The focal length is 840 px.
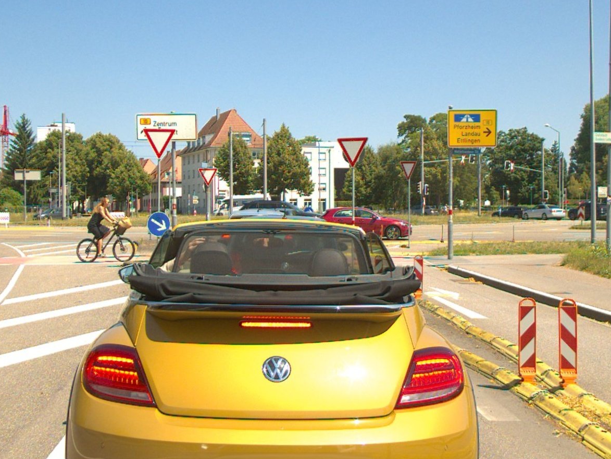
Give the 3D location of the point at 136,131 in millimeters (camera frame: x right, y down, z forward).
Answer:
(-5000, -2769, 24691)

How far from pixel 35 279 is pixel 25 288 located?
6.95 ft

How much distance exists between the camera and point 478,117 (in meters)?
25.9

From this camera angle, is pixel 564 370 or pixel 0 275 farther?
pixel 0 275

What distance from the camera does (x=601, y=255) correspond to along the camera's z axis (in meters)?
19.9

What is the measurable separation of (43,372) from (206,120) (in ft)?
58.8

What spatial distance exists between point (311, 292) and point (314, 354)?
0.40 metres

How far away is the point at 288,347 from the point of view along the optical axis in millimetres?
3344

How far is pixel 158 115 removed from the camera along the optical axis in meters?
25.2

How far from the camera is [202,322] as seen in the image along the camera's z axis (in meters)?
3.47

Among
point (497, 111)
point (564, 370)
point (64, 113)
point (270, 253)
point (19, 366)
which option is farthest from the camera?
point (64, 113)

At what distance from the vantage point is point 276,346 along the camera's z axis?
3377mm

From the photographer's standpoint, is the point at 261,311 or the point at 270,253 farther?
the point at 270,253

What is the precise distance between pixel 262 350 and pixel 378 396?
19.0 inches

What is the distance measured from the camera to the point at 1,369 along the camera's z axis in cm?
795

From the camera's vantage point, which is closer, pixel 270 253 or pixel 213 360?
pixel 213 360

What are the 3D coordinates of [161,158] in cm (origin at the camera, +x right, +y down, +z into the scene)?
(-367, -171, 2123)

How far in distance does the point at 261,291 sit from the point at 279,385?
0.53 m

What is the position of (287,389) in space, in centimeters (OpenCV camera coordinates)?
(-7, 58, 322)

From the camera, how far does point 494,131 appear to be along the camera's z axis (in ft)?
84.9

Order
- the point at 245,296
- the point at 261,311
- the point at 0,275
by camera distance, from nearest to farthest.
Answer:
the point at 261,311
the point at 245,296
the point at 0,275

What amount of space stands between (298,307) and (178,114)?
22360 millimetres

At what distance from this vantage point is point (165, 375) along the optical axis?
330cm
